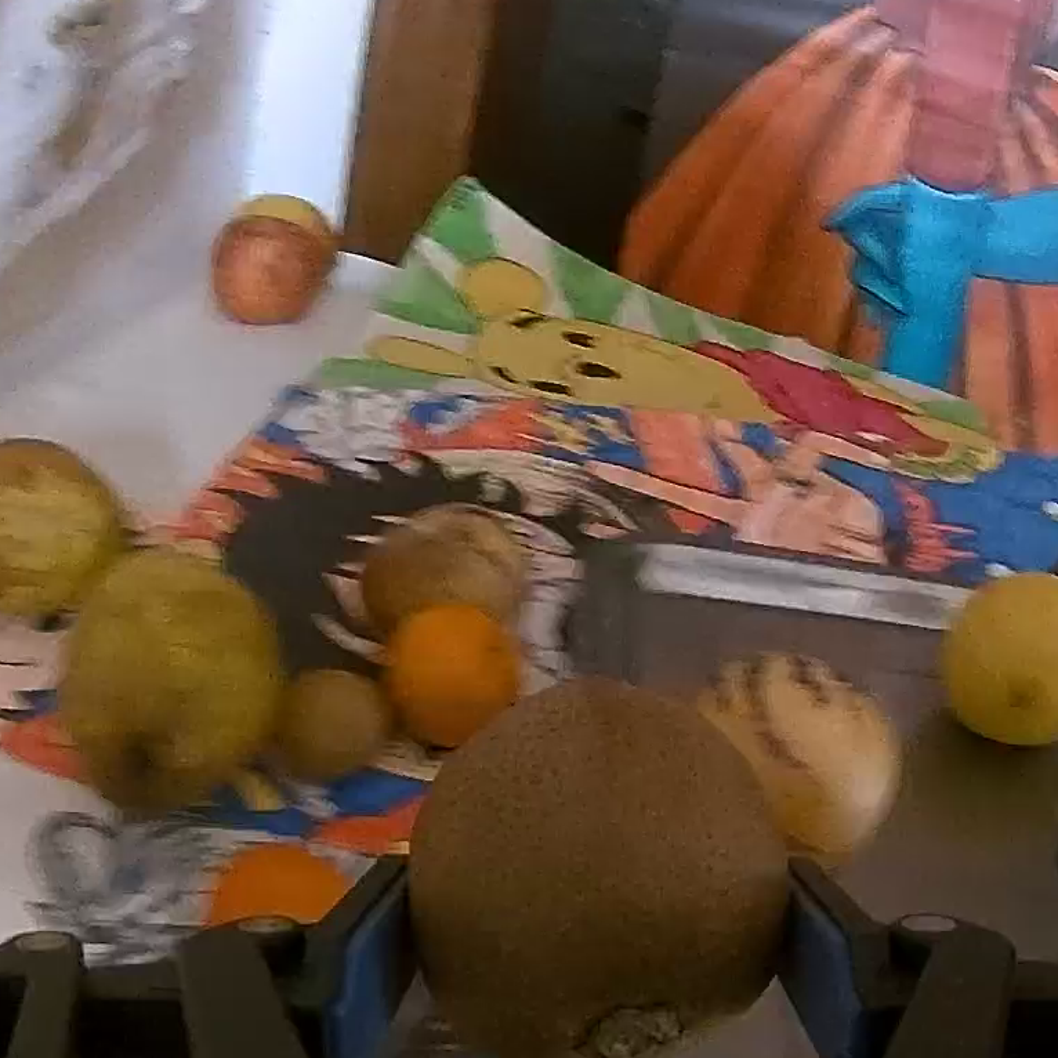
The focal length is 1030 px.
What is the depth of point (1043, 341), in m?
0.814
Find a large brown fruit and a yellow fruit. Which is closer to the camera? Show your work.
Large brown fruit: pixel (598, 858), depth ≈ 12.3 cm
Yellow fruit: pixel (1028, 647), depth ≈ 28.9 cm
Comparison: 12.3 < 28.9
Closer to the camera: large brown fruit
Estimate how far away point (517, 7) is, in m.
0.712
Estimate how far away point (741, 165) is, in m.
0.766
